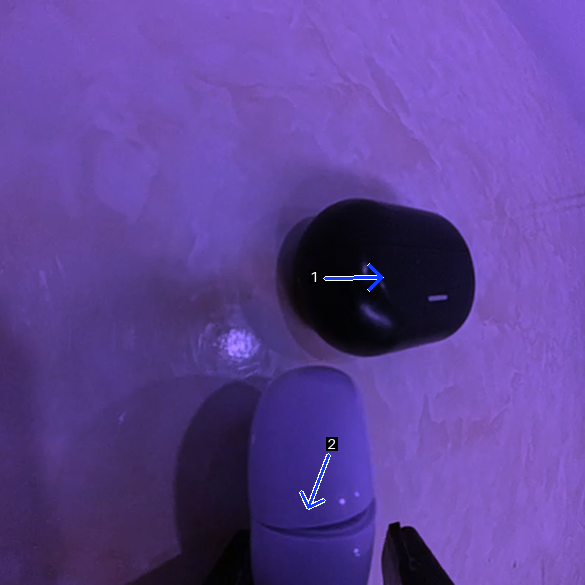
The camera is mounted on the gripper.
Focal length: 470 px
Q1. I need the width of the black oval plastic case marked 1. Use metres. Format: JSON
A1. {"estimate_m": 0.038}

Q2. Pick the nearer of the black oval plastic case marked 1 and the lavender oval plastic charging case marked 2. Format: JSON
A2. {"estimate": "lavender oval plastic charging case"}

